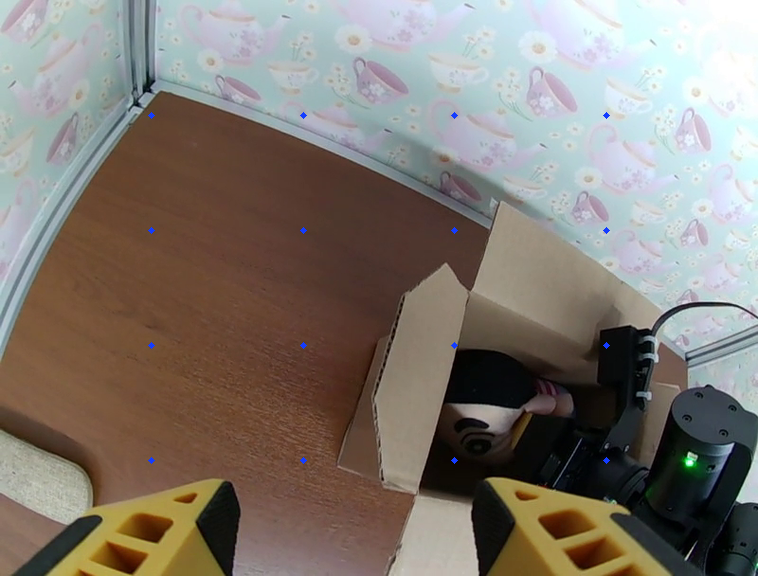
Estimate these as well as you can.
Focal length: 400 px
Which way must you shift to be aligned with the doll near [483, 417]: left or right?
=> Right
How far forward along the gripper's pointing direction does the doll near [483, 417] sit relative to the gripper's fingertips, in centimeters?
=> 16.4 cm
